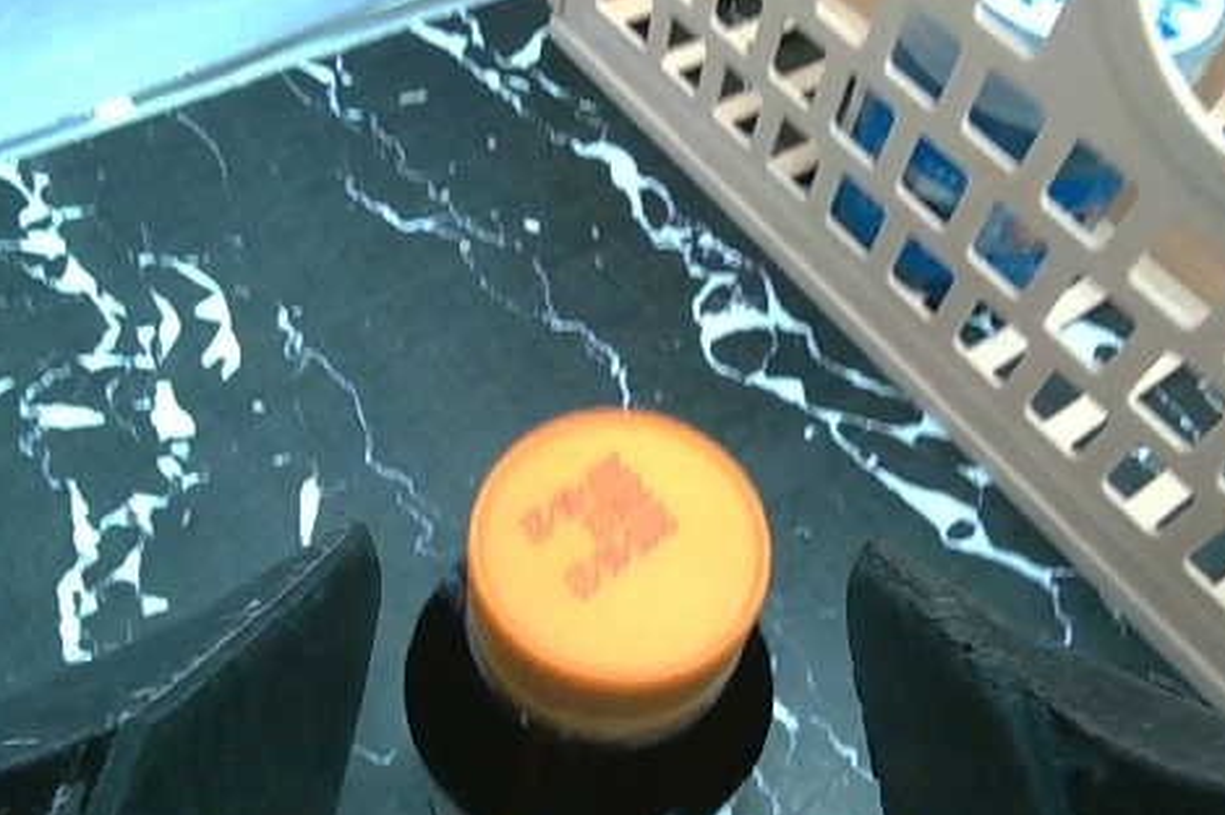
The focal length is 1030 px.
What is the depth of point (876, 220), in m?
0.231
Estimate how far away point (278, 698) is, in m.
0.109
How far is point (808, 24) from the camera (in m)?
0.210
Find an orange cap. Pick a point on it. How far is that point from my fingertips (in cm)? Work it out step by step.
Where the fingertips would meet: at (605, 569), depth ≈ 14.9 cm
Orange cap: at (617, 528), depth ≈ 9.5 cm
Ahead = object depth − fingertip depth = 9.5 − 14.9 = -5.4 cm
Right of the fingertips ≈ 0.2 cm
Down from the fingertips ≈ -1.1 cm
Straight-line distance = √(ahead² + right² + down²) = √((-5.4)² + 0.2² + (-1.1)²) = 5.5 cm
